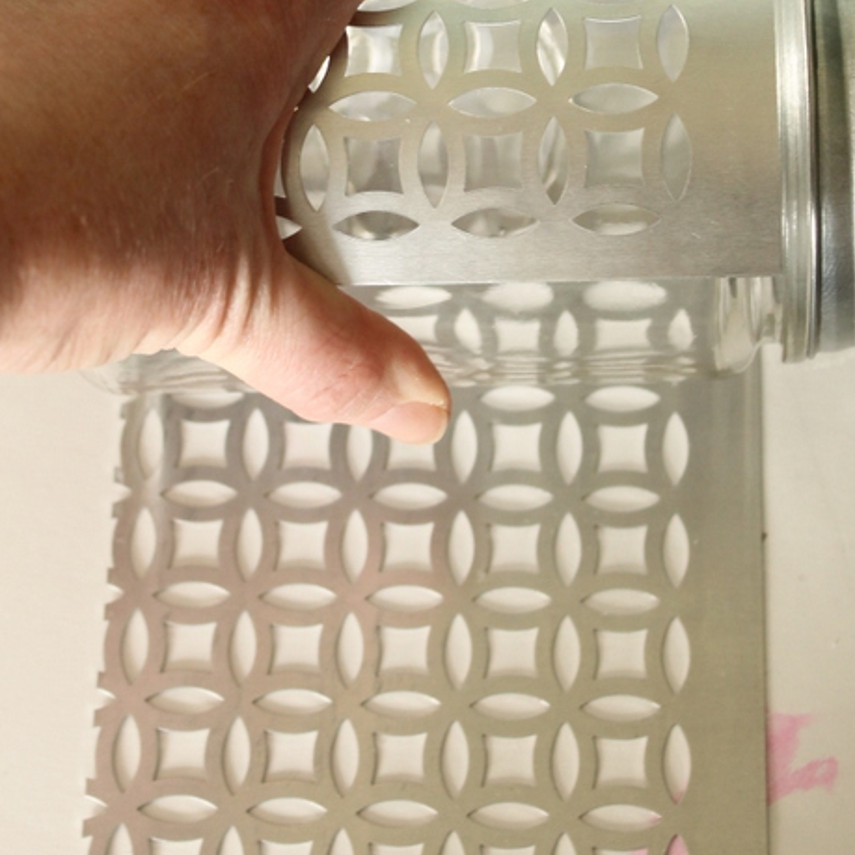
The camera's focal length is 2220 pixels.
Tell me whether the metal jar lid is closer to the camera than the metal stencil sheet near (438, 682). (Y/N)
Answer:
Y.
How much distance separates the camera from the point at (697, 613) (cm)? Number only.
Answer:
50.1
Camera-to-point at (298, 231) range (cm)? Number only.
Answer:
44.2
In this picture, how far from the camera is the point at (712, 43) (cm)? Number only.
Answer:
43.6
Give an estimate of the distance between the metal stencil sheet near (438, 682) and the metal jar lid near (850, 144). In cm, please. Number only.
Answer:
16.2
Estimate how far from the lens the point at (116, 211) is. In cm, please. Number only.
Answer:
39.9
